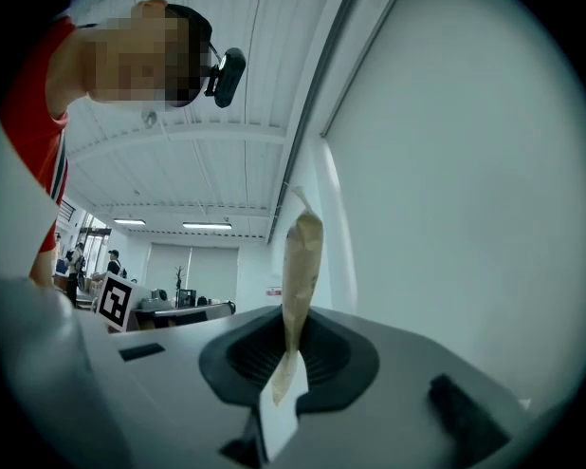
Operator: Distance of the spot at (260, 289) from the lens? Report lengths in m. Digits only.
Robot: 4.197
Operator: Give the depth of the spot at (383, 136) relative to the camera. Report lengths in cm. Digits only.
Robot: 58.5
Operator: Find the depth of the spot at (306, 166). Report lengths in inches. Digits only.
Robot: 50.4
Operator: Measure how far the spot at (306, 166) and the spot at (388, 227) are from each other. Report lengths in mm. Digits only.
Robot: 974
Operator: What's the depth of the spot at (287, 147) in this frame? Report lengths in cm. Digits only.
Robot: 155.2
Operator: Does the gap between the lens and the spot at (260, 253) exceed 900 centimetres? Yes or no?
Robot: No.
